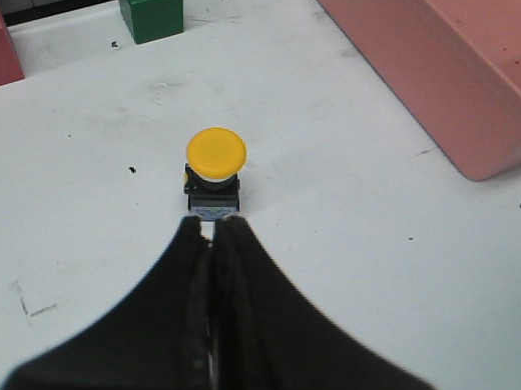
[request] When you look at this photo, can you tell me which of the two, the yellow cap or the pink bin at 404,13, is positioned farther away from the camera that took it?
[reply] the pink bin
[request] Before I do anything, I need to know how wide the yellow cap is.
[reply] 1.5 in
